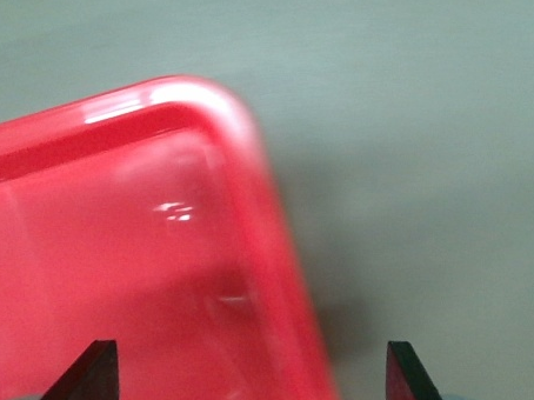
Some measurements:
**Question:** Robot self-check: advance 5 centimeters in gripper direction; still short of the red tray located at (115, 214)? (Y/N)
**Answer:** Y.

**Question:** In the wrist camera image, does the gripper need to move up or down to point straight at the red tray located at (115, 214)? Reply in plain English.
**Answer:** Up in the wrist-cam view.

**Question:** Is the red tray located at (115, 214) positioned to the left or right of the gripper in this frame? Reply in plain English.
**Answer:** Left, judging by the image.

